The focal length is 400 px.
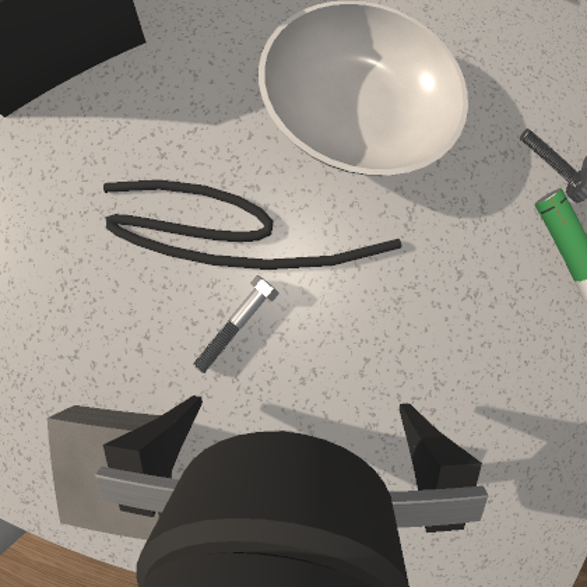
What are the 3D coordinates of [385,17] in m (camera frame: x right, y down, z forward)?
(0.050, -0.158, 0.185)

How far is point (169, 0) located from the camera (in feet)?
0.68

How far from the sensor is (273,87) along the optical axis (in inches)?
7.32

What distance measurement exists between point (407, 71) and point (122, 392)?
241 millimetres

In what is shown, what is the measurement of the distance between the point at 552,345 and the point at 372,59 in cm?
20.6

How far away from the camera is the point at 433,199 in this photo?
0.21m

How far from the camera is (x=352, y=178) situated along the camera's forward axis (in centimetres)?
20.7

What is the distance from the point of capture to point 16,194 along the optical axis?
197 millimetres

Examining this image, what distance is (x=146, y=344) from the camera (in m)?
0.20

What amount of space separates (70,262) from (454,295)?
0.21 m

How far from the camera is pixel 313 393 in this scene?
201 millimetres

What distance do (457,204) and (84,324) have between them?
0.22m

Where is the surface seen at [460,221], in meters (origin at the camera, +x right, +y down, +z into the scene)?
(0.094, -0.041, 0.209)

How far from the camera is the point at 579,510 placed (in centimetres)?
20.5
